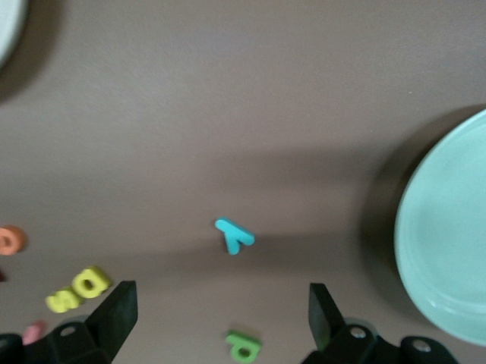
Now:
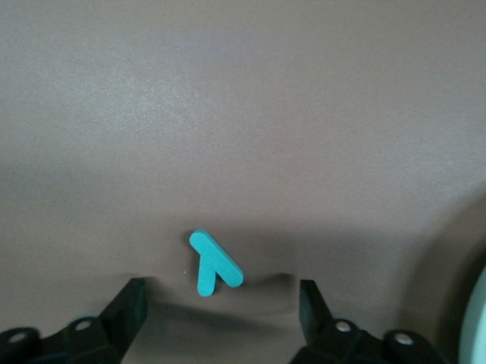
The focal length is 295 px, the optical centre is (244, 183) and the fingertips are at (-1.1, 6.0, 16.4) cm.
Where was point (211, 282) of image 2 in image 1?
[236, 246]
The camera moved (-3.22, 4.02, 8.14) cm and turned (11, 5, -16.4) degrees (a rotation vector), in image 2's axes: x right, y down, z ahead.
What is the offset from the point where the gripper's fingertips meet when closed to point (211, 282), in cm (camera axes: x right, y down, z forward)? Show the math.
Match in image 1: (236, 246)
Lens distortion: small
Corrected for the turn = (236, 246) rotated by (-11, -5, 16.4) degrees = (182, 300)
Parallax in x = 182 - 211 = -29 px
Pixels from centre = 182 - 244 = -62 px
Depth = (focal length * move right - pixels from centre * move ahead) / parallax = (295 * (-3.22) - (-62) * 8.14) / (-29) = (-949.9 - (-504.68)) / (-29) = -445.22 / (-29) = 15.4 cm
Right of the camera = (x - centre x) * depth / focal length = (211 - 244) * 15.4 / 295 = -1.7 cm
Down from the camera = (y - centre y) * depth / focal length = (282 - 183) * 15.4 / 295 = 5.2 cm
From the fingertips = (right, down, depth) - fingertips = (-1.7, 5.2, 15.4) - (-1.1, 6.0, 16.4) = (-0.6, -0.8, -1.0) cm
Between the fingers? yes
